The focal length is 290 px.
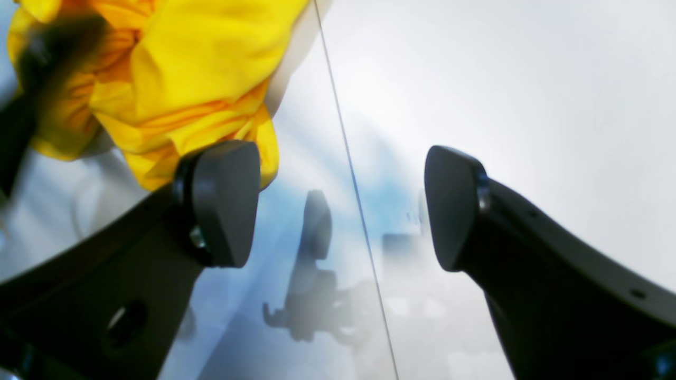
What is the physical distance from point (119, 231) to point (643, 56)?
261 millimetres

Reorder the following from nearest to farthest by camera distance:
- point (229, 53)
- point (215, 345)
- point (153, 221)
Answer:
point (153, 221), point (229, 53), point (215, 345)

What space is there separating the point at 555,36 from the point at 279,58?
164mm

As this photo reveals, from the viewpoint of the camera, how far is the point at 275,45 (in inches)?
6.31

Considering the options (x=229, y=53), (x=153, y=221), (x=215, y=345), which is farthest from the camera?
(x=215, y=345)

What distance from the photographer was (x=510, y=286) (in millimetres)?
67

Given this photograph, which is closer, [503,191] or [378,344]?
[503,191]

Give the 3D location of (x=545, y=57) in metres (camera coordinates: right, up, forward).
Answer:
(0.124, 0.080, 0.172)

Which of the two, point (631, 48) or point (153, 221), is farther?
point (631, 48)

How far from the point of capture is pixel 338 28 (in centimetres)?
19.0

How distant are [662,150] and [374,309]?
0.198m

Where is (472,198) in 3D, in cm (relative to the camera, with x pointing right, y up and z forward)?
(3.4, -0.2, 7.3)

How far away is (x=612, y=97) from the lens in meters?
0.168

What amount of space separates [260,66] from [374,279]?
152mm

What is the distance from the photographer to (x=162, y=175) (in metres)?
0.177

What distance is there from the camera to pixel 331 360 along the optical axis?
0.681ft

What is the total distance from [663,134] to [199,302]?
32.4cm

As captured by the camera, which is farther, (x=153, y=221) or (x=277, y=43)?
(x=277, y=43)

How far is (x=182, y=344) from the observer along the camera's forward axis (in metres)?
0.226

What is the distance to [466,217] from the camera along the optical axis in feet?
0.249

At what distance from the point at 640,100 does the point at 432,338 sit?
192 mm

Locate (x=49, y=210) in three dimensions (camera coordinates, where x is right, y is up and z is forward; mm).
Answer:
(-242, -17, 238)

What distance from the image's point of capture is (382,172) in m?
0.192
